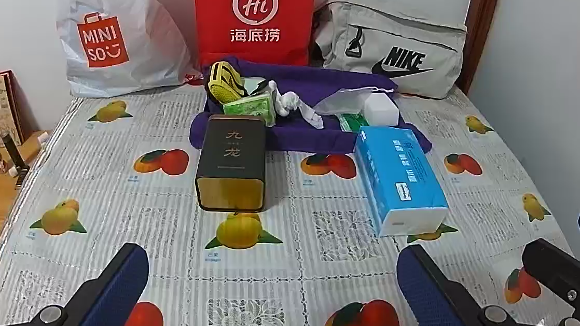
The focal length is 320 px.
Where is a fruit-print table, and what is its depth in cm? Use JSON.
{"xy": [247, 265], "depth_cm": 33.8}
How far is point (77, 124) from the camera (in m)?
0.502
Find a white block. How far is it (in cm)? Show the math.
Pixel: (382, 109)
Edges: (362, 109), (398, 109)
Span in the image = 398 − 362 = 36 px
Real span ≈ 6.0 cm
Depth = focal length × real span / span in the image = 320 × 6.0 / 36 = 53.3 cm
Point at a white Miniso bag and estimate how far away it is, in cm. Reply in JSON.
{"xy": [112, 15], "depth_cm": 43.7}
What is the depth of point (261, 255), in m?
0.350
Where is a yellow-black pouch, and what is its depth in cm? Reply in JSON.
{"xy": [224, 80], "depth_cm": 48.8}
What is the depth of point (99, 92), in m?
0.556
